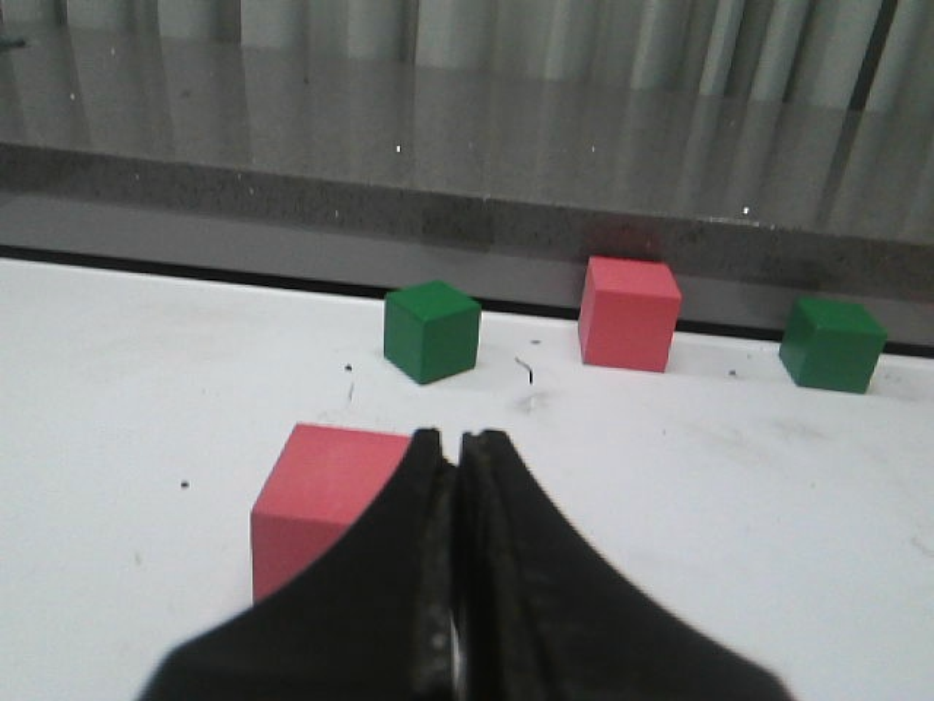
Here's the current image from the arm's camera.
width (the red block near (631,305))	3 inches
depth of the green cube near (429,320)	18 inches
the red block near (631,305) distance from lens	20 inches
